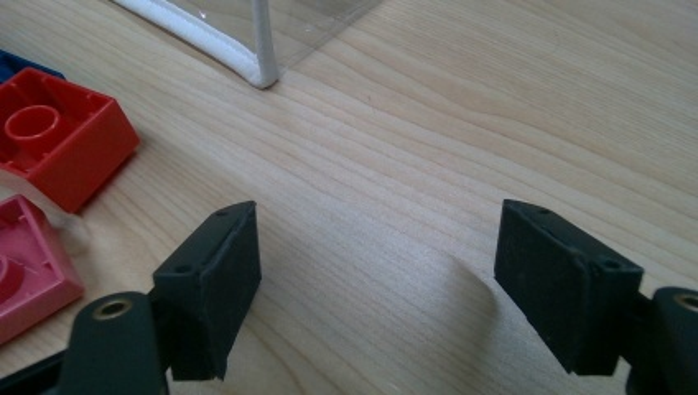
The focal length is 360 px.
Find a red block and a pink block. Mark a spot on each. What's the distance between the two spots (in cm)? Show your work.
Red block: pixel (56, 140), depth ~ 10.2 cm
Pink block: pixel (25, 270), depth ~ 9.4 cm
Difference across the image ~ 3.6 cm
Depth difference = 10.2 - 9.4 = 0.8 cm
Distance = sqrt(difference across the image**2 + depth difference**2) = sqrt(3.6**2 + 0.8**2) = 3.7 cm
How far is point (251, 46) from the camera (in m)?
0.155
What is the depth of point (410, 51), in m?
0.163
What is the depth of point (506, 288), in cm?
9.5
